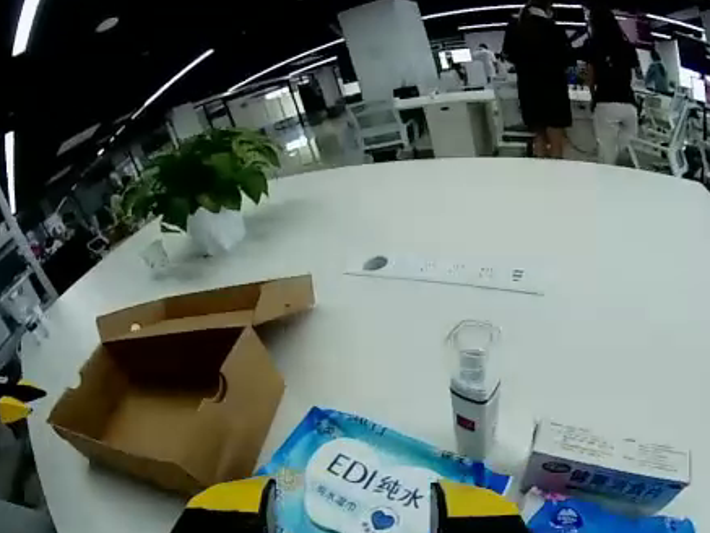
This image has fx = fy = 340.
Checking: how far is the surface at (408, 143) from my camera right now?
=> Looks like 318 centimeters.
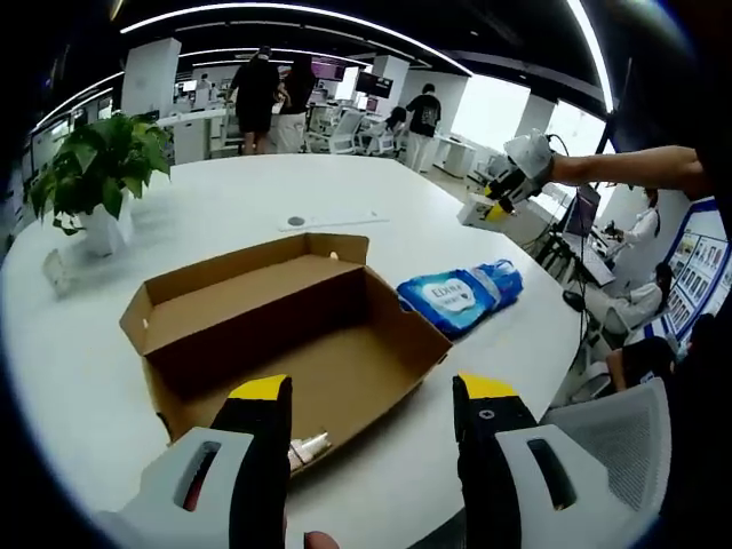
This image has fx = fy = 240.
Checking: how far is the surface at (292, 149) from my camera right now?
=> Looks like 249 centimeters.
